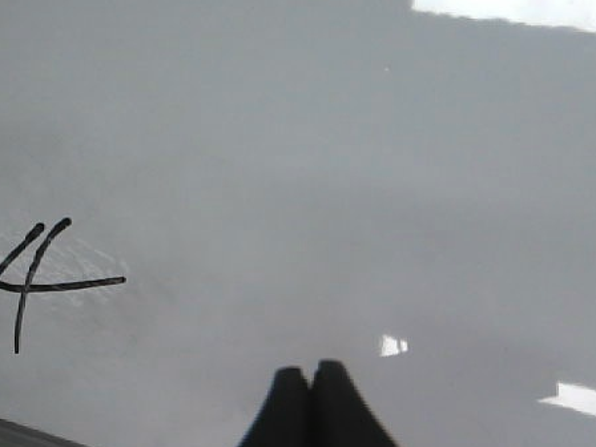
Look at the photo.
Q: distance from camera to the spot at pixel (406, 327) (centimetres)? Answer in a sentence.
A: It's 28.4 centimeters away.
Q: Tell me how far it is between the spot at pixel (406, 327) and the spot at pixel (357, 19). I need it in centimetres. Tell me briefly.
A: Looks like 14.2 centimeters.
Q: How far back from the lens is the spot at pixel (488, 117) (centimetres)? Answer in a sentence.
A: It's 28.3 centimeters away.
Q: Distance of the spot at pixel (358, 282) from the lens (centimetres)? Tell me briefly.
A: Roughly 29.1 centimeters from the viewpoint.
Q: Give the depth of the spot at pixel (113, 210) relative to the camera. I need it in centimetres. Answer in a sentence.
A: I'd say 32.4 centimeters.
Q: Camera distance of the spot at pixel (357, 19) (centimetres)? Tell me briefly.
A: 30.1 centimeters, roughly.
